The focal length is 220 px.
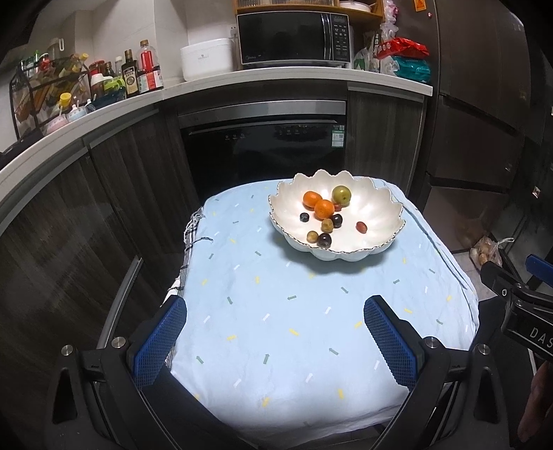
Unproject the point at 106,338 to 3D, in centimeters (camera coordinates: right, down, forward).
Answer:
(-38.1, 24.8, 31.9)

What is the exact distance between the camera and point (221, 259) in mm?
412

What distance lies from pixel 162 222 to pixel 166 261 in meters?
0.13

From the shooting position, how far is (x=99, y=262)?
34.8cm

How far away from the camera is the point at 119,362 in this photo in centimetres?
4.8

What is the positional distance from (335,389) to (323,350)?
6.2 cm

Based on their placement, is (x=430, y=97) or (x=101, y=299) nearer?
(x=101, y=299)

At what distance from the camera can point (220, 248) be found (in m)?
0.43

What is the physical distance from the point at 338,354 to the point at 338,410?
83 mm

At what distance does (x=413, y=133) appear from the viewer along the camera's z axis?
2.178 feet

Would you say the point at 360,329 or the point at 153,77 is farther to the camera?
the point at 153,77

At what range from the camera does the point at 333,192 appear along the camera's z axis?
50.2cm

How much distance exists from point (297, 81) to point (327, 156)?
0.969 feet

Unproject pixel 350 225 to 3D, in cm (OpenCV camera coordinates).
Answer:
(16.3, 0.1, 45.8)

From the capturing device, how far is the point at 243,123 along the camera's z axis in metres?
0.67

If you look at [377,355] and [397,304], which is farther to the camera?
[397,304]

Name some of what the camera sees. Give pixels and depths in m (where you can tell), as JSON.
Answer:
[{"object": "green round fruit", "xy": [341, 195], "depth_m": 0.490}, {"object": "microwave", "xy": [295, 39]}, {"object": "white scalloped bowl", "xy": [380, 210], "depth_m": 0.459}, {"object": "white cooker", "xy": [206, 62], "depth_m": 0.698}, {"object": "light blue cloth", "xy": [278, 313], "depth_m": 0.318}]

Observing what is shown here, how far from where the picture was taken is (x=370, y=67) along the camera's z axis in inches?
30.38
